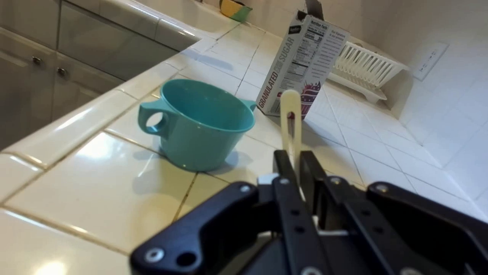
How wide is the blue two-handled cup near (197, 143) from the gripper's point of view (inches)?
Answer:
3.6 inches
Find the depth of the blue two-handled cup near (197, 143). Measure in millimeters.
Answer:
248 millimeters
